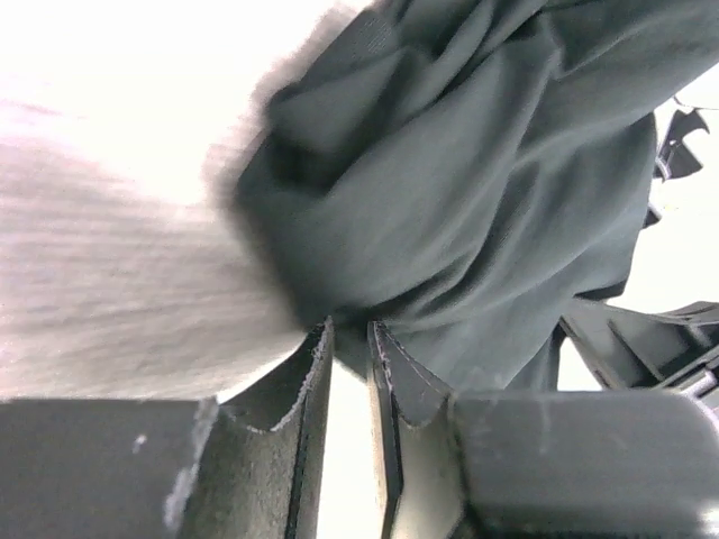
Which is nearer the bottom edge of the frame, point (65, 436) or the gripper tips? point (65, 436)
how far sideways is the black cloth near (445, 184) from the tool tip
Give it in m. 0.029 to the right
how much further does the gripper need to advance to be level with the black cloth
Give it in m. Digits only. 0.023
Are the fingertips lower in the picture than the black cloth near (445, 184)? yes
